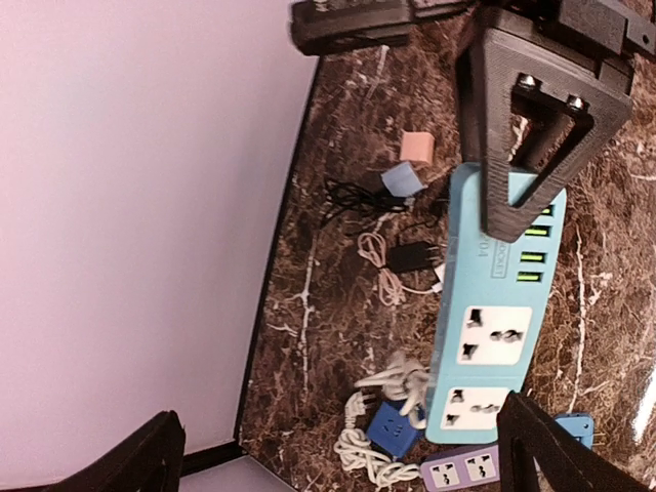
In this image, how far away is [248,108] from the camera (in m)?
0.557

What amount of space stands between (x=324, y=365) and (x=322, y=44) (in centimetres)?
48.5

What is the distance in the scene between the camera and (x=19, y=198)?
318 mm

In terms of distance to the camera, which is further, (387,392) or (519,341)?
(387,392)

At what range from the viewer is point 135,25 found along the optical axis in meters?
0.376

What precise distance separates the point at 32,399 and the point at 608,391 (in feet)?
2.453

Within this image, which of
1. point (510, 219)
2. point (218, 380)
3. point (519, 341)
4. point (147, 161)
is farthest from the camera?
point (218, 380)

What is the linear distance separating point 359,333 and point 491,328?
0.366m

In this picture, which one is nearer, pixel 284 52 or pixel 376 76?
pixel 376 76

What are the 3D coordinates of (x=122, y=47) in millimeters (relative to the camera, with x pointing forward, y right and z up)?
(373, -268, 271)

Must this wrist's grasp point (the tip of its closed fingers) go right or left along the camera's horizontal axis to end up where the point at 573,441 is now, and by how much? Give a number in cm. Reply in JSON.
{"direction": "right", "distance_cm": 5.6}

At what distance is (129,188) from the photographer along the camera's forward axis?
0.435m

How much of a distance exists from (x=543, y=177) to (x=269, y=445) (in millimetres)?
644

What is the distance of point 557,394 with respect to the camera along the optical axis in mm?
325

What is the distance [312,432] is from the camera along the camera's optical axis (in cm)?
53.4

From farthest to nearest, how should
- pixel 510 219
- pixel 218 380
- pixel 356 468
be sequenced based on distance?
pixel 218 380 → pixel 356 468 → pixel 510 219

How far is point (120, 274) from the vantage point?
44.7cm

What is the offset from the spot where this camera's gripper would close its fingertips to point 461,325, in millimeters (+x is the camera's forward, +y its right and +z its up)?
(60, 64, 18)

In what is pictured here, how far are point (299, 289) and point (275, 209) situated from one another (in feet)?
0.537

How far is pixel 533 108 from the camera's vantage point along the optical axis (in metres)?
0.144

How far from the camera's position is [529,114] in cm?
14.7

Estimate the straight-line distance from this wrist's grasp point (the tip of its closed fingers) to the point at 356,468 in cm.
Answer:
48.5

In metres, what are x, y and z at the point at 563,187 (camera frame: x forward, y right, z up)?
(0.114, 0.096, 0.024)

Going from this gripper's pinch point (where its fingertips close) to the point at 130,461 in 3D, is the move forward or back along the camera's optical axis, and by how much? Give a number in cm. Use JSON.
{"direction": "back", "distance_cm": 3.1}

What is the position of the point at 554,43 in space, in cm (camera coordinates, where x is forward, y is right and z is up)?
(8.6, 7.9, 6.8)

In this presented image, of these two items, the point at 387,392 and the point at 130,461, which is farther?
the point at 387,392

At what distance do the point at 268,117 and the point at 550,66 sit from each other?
1.822 feet
